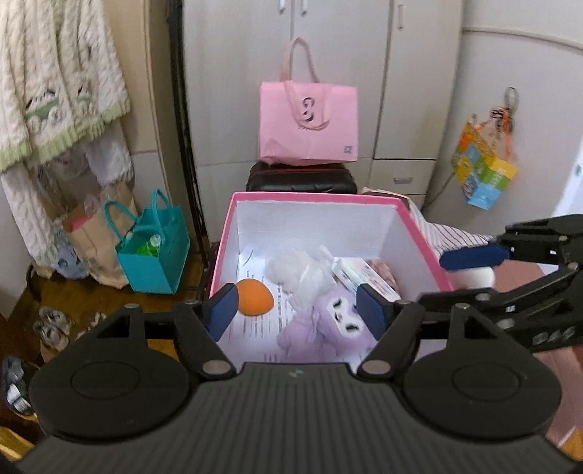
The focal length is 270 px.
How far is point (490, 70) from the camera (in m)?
0.684
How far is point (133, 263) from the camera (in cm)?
76.4
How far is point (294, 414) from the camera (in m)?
0.046
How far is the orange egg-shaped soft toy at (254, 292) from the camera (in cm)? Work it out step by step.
Physical size ≈ 4.3 cm
Edge pixels: (253, 279), (258, 316)
Size in pixels = √((258 − 253)² + (316 − 279)²) = 37 px
Depth = focal length × physical size / size in pixels = 270 × 4.3 / 37 = 31.4 cm
